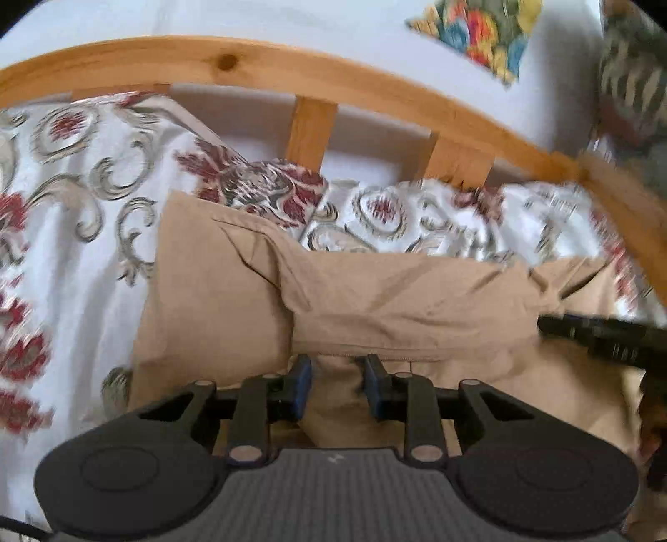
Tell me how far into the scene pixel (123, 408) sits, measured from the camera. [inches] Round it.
Roughly 5 in
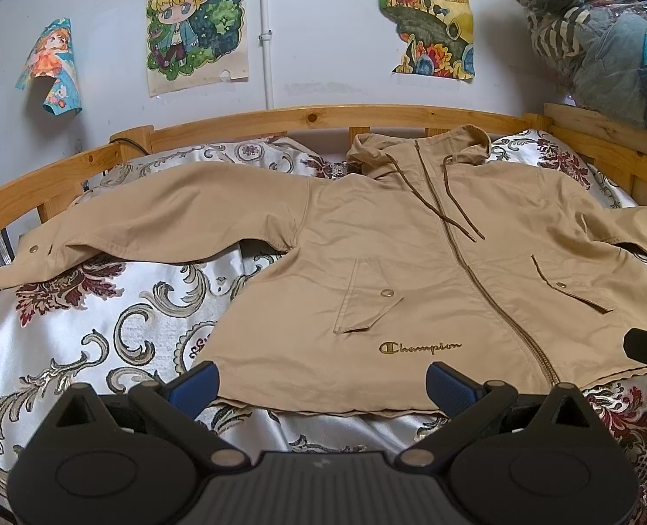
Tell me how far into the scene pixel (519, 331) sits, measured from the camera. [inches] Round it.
Roughly 10 in
